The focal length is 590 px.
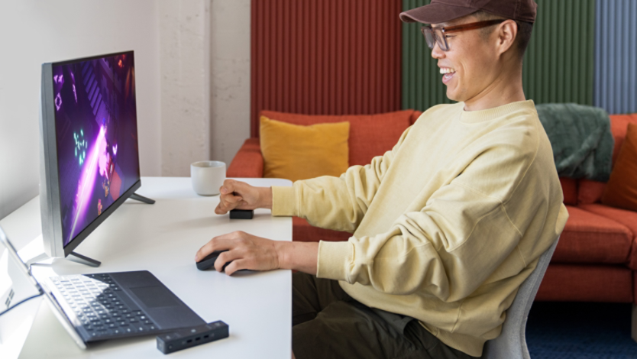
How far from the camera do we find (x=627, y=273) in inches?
96.0

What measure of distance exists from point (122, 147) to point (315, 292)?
61 cm

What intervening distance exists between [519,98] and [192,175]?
91 centimetres

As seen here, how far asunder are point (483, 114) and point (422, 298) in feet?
1.42

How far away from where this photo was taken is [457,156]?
124cm

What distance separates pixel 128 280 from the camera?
1.02 m

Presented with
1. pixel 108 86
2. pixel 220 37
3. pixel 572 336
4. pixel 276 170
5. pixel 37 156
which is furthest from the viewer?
pixel 220 37

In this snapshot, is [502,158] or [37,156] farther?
[37,156]

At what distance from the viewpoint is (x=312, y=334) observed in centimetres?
121

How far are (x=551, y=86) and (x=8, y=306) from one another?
336 centimetres

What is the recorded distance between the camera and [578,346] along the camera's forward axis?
2.35m

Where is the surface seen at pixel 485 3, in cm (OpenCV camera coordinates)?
(35, -37, 123)

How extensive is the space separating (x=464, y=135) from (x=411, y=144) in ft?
0.76

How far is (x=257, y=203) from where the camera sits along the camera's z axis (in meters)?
1.50

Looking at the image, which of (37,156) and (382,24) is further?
(382,24)

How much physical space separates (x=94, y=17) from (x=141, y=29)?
2.42ft

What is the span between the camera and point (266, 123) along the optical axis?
3.11 m

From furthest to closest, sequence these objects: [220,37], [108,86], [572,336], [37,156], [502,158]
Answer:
1. [220,37]
2. [572,336]
3. [37,156]
4. [108,86]
5. [502,158]

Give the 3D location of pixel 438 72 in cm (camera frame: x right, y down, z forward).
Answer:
(73, -65, 357)

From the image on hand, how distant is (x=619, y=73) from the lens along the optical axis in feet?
11.5

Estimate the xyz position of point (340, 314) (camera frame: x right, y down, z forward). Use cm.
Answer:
(5, 30, 130)

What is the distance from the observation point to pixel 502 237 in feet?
3.60

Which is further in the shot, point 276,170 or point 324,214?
point 276,170
